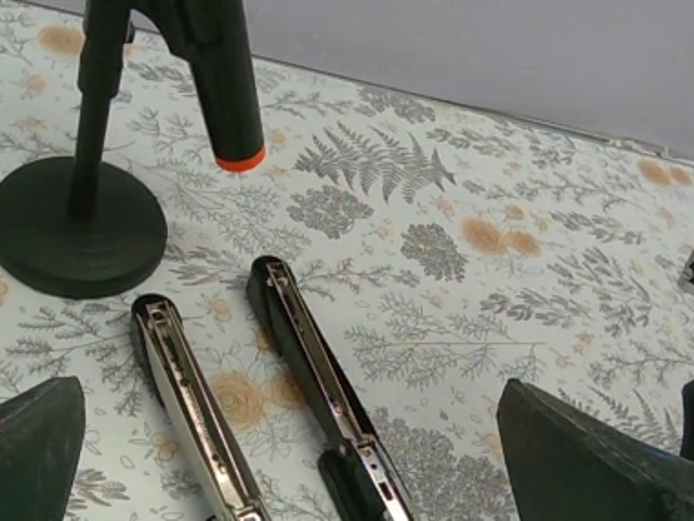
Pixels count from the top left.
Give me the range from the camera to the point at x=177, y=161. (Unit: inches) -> About 21.4 in.
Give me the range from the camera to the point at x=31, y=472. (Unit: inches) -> About 4.5 in.
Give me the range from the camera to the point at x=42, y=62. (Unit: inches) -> About 22.2 in.
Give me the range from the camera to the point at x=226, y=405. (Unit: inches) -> About 16.6 in.
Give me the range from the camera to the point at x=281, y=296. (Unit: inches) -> About 17.9 in.
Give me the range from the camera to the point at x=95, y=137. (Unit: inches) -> About 16.0 in.
